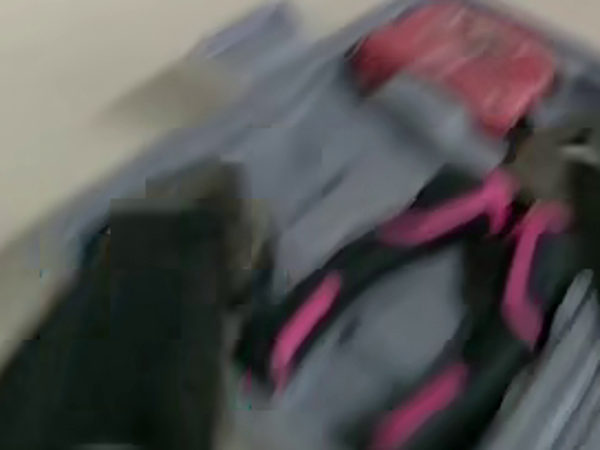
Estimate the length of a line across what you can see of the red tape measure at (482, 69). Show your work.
Actual size: about 6.1 cm
Edges: (376, 31), (545, 93)
Size in the image = sqrt((545 - 376)^2 + (93 - 31)^2) = 180 px
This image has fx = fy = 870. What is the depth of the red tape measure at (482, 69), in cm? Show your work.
Depth = focal length * actual size / size in the image = 870 * 6.1 / 180 = 29.5 cm
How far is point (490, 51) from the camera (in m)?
0.300
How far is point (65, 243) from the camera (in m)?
0.212
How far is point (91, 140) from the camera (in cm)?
25.0
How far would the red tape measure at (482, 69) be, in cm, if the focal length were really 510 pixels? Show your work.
Depth = focal length * actual size / size in the image = 510 * 6.1 / 180 = 17.3 cm
